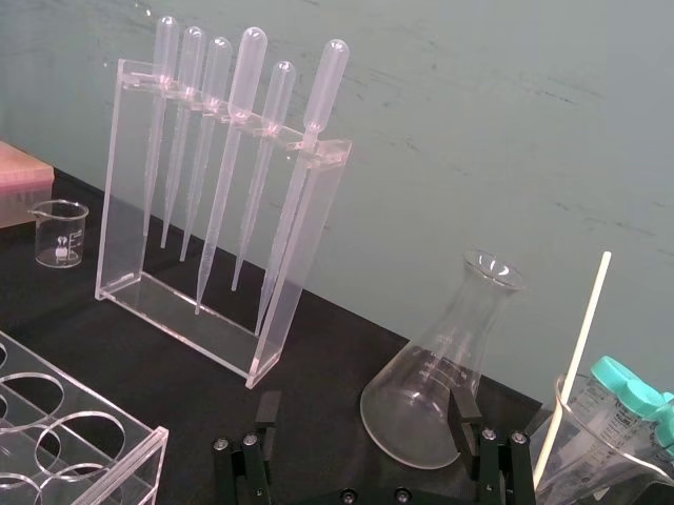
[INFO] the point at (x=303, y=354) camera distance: 36.2 cm.
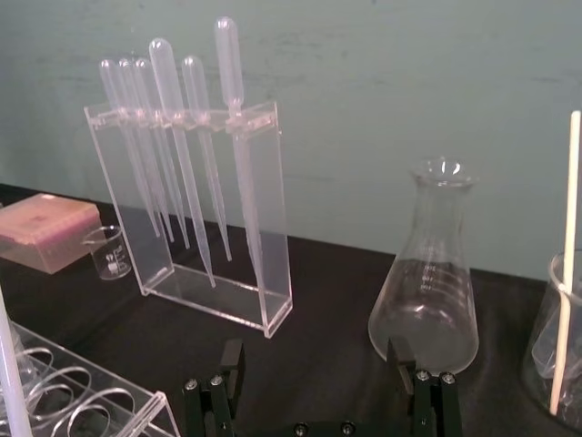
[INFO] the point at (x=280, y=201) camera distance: 28.6 cm.
